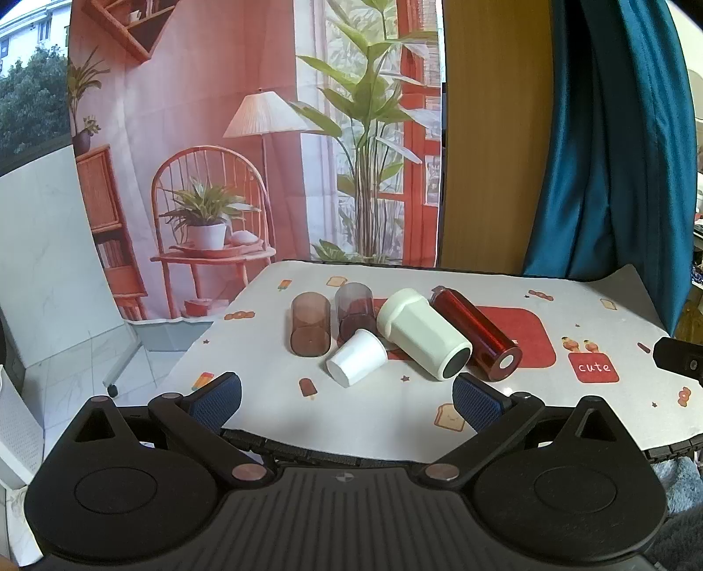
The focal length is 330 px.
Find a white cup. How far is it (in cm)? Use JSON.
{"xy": [362, 353], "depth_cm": 44.4}
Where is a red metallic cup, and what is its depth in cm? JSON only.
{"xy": [496, 353], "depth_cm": 42.3}
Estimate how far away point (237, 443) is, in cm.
37.4
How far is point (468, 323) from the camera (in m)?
0.492
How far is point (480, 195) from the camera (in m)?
0.778
